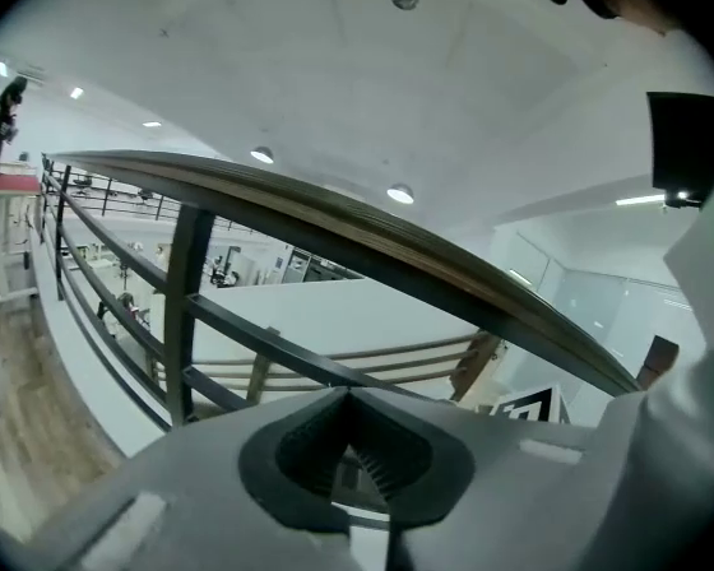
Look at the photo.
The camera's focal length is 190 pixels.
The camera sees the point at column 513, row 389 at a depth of 2.65 meters.
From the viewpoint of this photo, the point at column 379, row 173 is 4.96 meters away.
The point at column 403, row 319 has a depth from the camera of 1.74 meters.
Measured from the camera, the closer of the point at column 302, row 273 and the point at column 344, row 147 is the point at column 344, row 147.
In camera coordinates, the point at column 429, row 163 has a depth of 3.70 meters.
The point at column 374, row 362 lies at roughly 1.78 meters from the camera.
